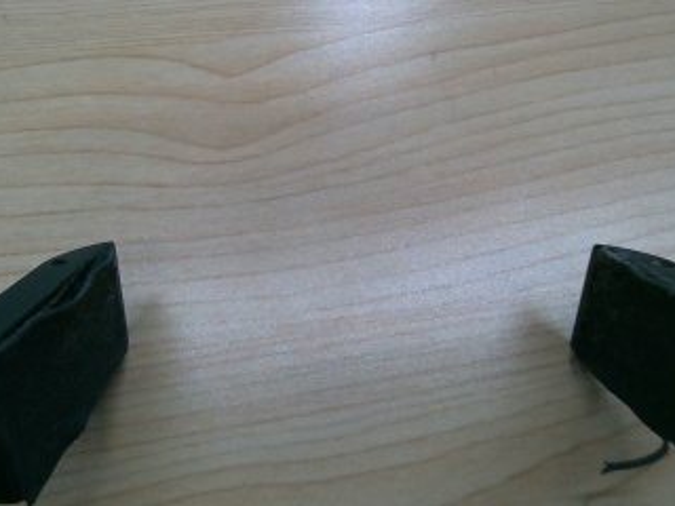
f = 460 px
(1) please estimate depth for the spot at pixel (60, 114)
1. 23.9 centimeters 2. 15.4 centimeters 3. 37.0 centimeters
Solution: 2. 15.4 centimeters
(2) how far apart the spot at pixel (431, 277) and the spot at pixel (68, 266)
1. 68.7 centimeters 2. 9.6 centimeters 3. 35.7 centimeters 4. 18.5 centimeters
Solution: 2. 9.6 centimeters
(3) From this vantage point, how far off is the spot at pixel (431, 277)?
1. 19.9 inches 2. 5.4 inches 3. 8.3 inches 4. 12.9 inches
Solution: 2. 5.4 inches
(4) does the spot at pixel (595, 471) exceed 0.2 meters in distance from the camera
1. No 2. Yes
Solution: 1. No
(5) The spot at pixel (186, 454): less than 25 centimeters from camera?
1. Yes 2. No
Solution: 1. Yes
